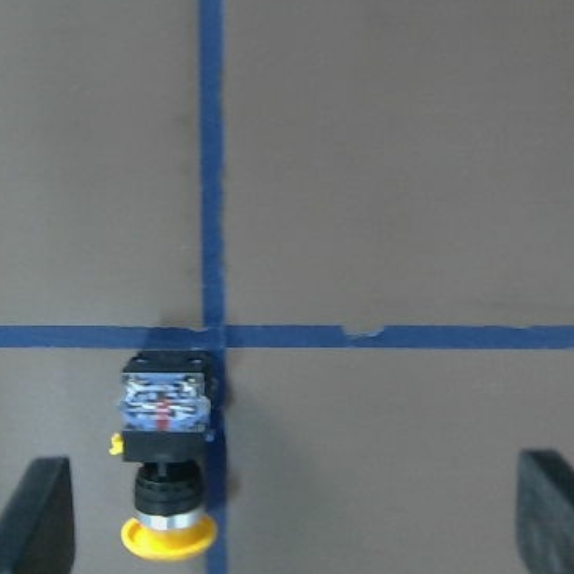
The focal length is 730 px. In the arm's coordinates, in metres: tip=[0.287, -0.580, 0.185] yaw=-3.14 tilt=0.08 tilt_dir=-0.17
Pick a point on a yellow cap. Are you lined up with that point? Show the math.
Yellow cap: at (150, 543)
Going straight down, the gripper lands at: (296, 293)
Error right in the picture ≈ -0.068 m
Error up in the picture ≈ -0.109 m
Picture right, in the arm's axes = (cos(yaw), sin(yaw)) = (cos(-3.14), sin(-3.14)) = (-1.000, -0.002)
Picture up, in the arm's axes = (-sin(yaw), cos(yaw)) = (0.002, -1.000)
Move = error right * picture right + error up * picture up = -0.068 * (-1.000, -0.002) + (-0.109) * (0.002, -1.000) = (0.068, 0.109) m
New position = tip + move = (0.287, -0.580) + (0.068, 0.109) = (0.355, -0.471) m
Distance to move = sqrt(0.068^2 + 0.109^2) = 0.128 m
Lined up (within 0.02 m)? 0.128 >= 0.02, so no
